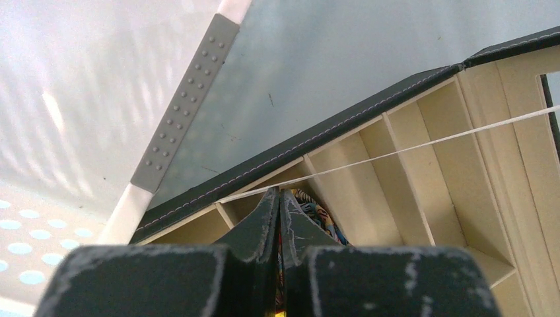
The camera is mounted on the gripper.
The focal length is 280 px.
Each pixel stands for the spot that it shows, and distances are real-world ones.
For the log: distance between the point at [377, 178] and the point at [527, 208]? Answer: 4.5 in
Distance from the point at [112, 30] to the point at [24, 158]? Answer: 3.9 in
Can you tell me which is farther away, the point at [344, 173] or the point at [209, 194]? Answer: The point at [344, 173]
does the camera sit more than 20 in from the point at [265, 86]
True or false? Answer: False
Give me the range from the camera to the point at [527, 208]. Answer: 8.6 in
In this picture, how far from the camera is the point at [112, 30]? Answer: 7.2 in
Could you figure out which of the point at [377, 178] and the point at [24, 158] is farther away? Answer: The point at [377, 178]
